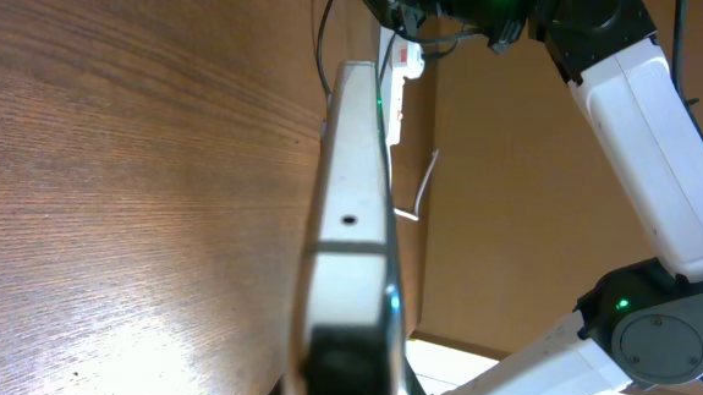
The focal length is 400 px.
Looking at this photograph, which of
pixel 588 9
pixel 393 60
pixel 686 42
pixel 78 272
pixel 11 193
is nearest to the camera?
pixel 11 193

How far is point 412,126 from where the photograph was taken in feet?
2.576

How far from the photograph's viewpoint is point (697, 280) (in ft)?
0.945

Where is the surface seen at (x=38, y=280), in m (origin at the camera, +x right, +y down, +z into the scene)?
(-0.154, 0.041, 0.195)

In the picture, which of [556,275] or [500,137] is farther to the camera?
[500,137]

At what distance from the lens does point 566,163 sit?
32.83 inches

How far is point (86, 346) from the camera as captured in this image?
0.717 ft

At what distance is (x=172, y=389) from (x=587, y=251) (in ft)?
2.669

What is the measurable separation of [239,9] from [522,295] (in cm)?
80.5

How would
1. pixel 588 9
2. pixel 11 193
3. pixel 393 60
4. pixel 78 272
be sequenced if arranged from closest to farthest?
pixel 11 193 < pixel 78 272 < pixel 588 9 < pixel 393 60

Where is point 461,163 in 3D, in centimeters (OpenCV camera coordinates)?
(25.9, -8.0, 93.1)

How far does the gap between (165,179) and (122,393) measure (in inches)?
5.27

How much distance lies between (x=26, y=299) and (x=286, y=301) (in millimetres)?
238

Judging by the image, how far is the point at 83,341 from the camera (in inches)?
8.54

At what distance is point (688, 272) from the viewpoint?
0.948 ft

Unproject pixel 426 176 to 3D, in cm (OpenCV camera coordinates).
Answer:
(17.1, -4.7, 90.7)

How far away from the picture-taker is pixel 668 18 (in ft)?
2.530

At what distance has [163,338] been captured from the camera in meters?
0.266

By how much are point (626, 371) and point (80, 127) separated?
1.381 ft

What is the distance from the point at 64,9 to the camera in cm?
19.8

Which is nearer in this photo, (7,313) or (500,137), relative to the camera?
(7,313)

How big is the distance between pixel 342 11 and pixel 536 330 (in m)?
0.753

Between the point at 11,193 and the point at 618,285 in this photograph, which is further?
the point at 618,285
